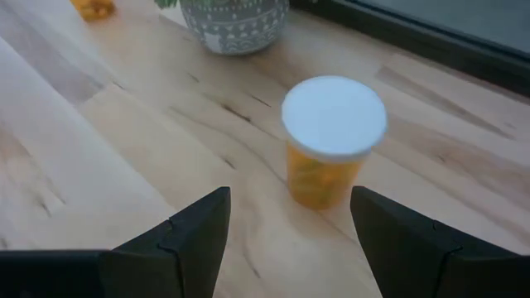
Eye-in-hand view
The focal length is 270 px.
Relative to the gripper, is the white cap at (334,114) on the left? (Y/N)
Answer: N
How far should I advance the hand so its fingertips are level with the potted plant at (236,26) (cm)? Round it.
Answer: Approx. 13 cm
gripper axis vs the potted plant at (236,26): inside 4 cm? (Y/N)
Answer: N
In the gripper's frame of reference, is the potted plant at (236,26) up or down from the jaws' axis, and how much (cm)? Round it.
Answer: 7 cm up
